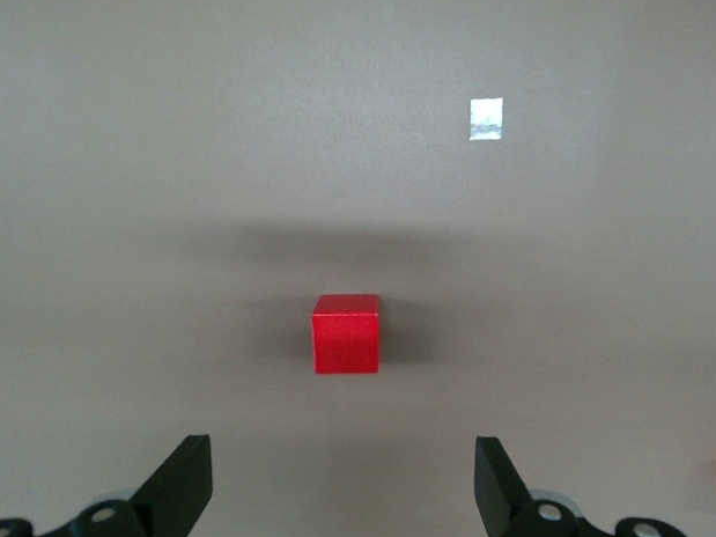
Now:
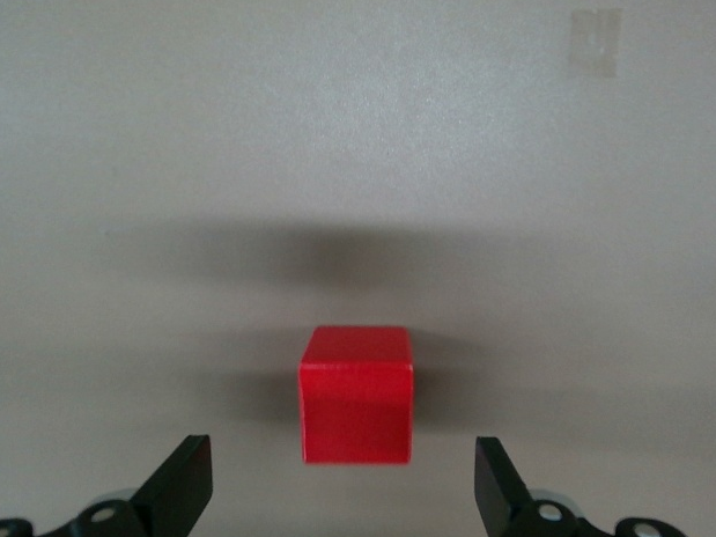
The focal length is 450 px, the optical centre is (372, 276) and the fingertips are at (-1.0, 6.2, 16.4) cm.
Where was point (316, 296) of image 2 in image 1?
[318, 274]
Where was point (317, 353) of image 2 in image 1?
[322, 308]
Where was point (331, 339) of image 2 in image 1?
[334, 303]
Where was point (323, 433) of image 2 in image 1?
[327, 354]
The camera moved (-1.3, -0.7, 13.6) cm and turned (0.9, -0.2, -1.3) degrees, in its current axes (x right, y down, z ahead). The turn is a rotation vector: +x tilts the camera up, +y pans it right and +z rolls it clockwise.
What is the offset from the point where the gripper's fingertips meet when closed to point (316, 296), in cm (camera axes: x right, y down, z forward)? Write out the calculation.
Match in image 1: (318, 274)
Lens distortion: small, but the parallax is too slight for a reliable depth
Estimated depth ≈ 23.3 cm
Right of the camera = (x - centre x) × depth / focal length = (316 - 372) × 23.3 / 450 = -2.9 cm
Down from the camera = (y - centre y) × depth / focal length = (296 - 276) × 23.3 / 450 = 1.0 cm
From the fingertips = (right, down, depth) - fingertips = (-2.9, 1.0, 23.3) - (-1.0, 6.2, 16.4) = (-1.9, -5.2, 6.9) cm
Between the fingers? no
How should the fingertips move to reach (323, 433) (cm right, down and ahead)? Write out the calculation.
Match in image 1: (327, 354)
Lens distortion: small
Corrected for the turn = (327, 354) rotated by (-0.9, 0.2, 1.3) degrees = (327, 360)
Shift in y = 360 - 433 = -73 px
Pixels from centre = 360 - 276 = 84 px
Depth = (focal length × move down - pixels from centre × move ahead) / shift = (450 × (-0.7) - 84 × 13.6) / (-73) = (-315 - 1142.4) / (-73) = -1457.4 / (-73) = 20.0 cm
Right of the camera = (x - centre x) × depth / focal length = (323 - 372) × 20.0 / 450 = -2.2 cm
Down from the camera = (y - centre y) × depth / focal length = (433 - 276) × 20.0 / 450 = 7.0 cm
From the fingertips = (right, down, depth) - fingertips = (-2.2, 7.0, 20.0) - (-1.0, 6.2, 16.4) = (-1.2, 0.8, 3.6) cm
Between the fingers? no
